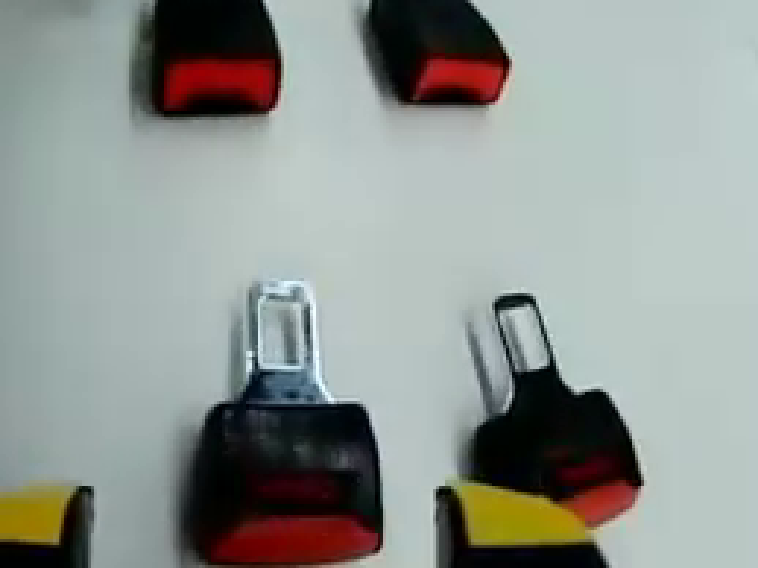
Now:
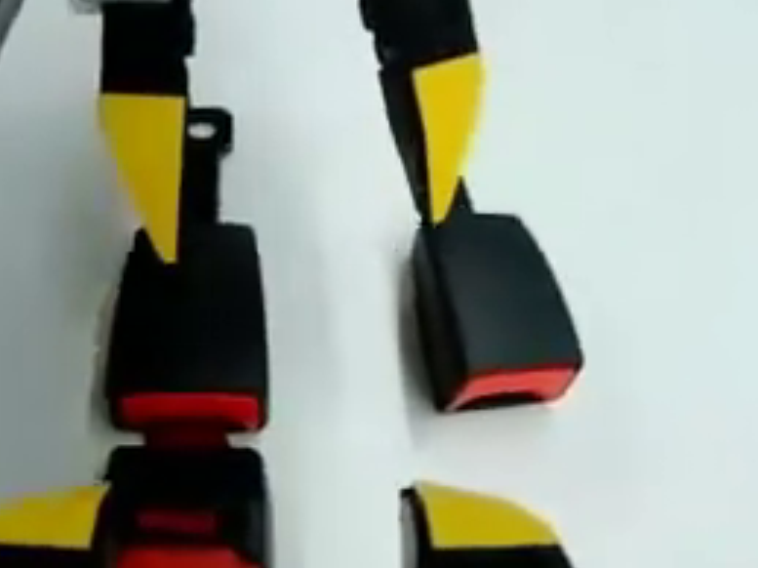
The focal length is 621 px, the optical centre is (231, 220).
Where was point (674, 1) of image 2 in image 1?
out of view
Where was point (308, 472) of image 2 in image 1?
[309, 146]
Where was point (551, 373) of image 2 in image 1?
[486, 68]
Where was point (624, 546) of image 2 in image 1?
[567, 218]
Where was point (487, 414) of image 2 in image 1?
[440, 109]
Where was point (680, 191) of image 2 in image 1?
[581, 4]
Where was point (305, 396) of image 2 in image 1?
[301, 92]
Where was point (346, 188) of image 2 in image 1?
out of view
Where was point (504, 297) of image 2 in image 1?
[446, 23]
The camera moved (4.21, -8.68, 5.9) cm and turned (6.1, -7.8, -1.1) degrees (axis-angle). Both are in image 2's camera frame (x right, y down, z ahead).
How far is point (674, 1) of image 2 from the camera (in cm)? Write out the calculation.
In image 1: out of view, so can't triangulate
Estimated depth: about 39.7 cm
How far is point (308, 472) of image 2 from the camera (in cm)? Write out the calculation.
In image 1: (309, 146)
Lens distortion: too large to triangulate
Estimated depth: about 18.8 cm
